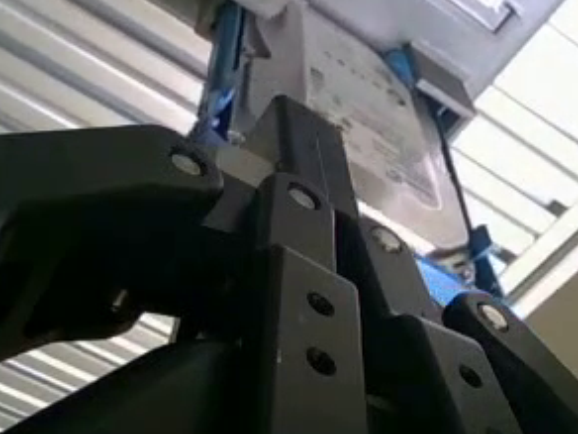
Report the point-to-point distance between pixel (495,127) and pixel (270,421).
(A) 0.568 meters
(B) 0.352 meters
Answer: (B)
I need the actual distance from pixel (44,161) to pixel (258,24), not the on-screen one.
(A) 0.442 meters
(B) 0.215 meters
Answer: (B)
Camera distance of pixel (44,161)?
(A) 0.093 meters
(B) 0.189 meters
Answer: (A)
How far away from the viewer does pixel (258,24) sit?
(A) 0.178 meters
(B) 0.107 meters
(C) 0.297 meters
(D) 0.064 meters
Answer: (C)
